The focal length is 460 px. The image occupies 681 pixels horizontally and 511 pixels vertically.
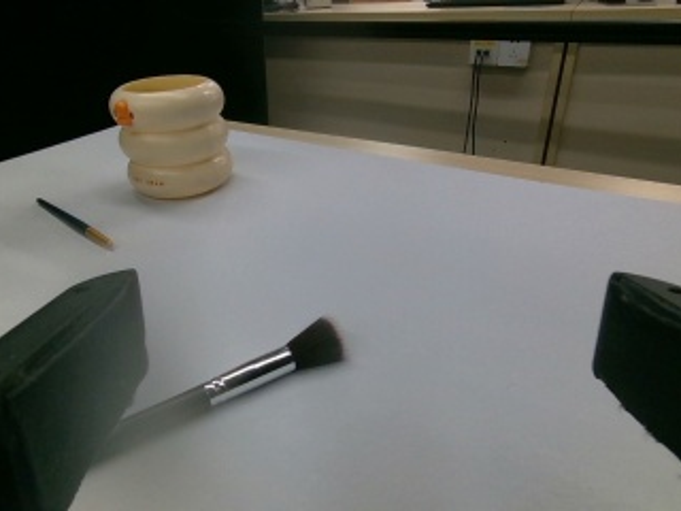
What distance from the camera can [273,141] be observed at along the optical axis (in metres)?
0.579

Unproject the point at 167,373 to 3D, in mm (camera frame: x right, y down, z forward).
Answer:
(-92, 63, 243)

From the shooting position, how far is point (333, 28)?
1.259 m

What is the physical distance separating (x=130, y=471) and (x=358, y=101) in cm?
164.8

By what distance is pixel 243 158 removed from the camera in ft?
1.743

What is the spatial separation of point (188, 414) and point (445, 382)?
0.127 m

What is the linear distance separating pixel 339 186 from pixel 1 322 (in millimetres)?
294

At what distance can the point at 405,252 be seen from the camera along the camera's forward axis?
342 mm

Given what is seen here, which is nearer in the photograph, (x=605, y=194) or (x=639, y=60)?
(x=605, y=194)

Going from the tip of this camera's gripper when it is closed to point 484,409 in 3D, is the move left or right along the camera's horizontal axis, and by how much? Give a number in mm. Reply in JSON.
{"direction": "right", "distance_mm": 61}

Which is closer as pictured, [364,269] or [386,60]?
[364,269]

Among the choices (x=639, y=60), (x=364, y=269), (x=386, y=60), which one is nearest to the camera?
(x=364, y=269)

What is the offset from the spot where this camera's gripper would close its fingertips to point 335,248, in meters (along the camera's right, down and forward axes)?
(-0.010, -0.012, 0.239)

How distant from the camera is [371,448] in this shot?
0.664 ft

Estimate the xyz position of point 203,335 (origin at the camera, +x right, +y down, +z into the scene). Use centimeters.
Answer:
(-8.1, 4.7, 26.9)

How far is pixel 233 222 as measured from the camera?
39.2 cm

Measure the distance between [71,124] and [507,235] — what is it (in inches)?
43.39

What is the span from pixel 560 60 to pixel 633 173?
402mm

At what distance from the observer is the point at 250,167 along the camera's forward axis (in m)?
0.504

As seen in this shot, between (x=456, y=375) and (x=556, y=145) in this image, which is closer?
(x=456, y=375)

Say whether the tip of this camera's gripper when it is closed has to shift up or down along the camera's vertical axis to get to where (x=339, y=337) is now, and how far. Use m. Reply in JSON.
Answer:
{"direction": "down", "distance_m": 0.037}

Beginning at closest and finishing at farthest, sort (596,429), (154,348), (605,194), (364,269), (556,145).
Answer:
(596,429) < (154,348) < (364,269) < (605,194) < (556,145)

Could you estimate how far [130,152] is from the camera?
0.413 metres

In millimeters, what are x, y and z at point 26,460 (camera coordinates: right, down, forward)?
(-38, 25, 55)

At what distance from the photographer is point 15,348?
0.194 feet

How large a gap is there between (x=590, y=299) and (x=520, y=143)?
4.402 feet

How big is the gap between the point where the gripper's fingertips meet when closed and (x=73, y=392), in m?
0.067
